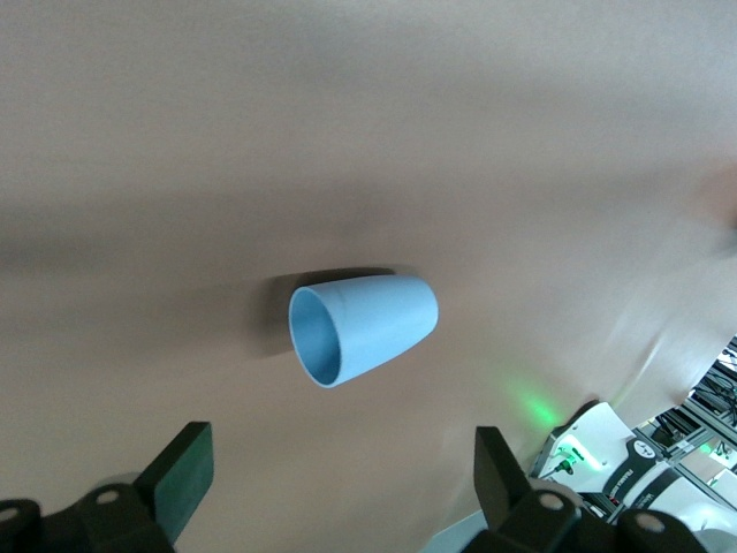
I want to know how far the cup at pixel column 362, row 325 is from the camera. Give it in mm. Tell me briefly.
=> Close to 315 millimeters.
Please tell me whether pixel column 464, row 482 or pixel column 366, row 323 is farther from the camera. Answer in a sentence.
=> I'd go with pixel column 464, row 482.
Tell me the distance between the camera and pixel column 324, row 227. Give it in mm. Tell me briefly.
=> Approximately 332 millimeters.
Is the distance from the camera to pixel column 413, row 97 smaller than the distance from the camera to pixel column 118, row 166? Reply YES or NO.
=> NO.
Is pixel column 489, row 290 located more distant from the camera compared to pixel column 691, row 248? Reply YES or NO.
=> NO.
